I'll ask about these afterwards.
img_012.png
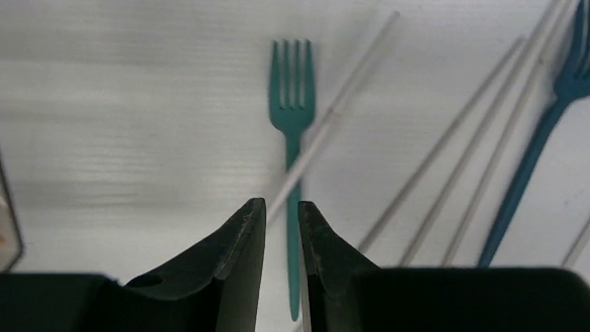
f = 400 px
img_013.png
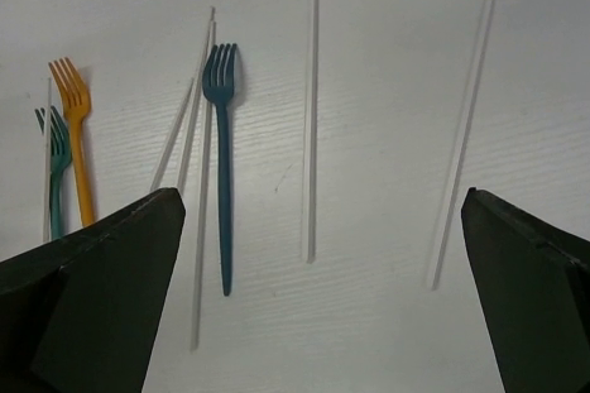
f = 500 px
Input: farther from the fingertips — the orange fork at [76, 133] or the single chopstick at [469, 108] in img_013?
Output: orange fork
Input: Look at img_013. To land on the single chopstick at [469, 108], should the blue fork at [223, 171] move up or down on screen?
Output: up
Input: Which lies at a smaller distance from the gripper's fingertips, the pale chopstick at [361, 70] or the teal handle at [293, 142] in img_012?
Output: teal handle
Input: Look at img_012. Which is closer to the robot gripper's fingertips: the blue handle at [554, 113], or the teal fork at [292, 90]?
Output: teal fork
